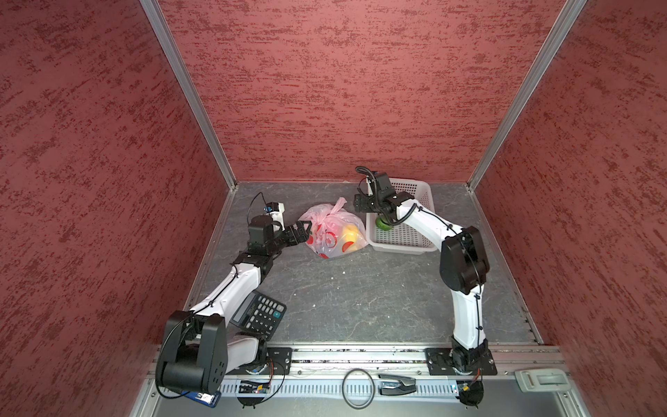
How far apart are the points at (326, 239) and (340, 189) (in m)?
0.343
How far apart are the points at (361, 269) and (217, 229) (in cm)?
66.1
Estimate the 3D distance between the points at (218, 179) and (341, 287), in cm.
75.2
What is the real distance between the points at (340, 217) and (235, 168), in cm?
60.1
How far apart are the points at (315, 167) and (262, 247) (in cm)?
60.7
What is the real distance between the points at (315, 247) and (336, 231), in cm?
10.3
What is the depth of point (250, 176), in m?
1.262
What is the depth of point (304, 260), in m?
0.974
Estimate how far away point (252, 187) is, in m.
1.219
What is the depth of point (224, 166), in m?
1.172
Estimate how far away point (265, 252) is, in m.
0.670
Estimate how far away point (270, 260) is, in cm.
66.3
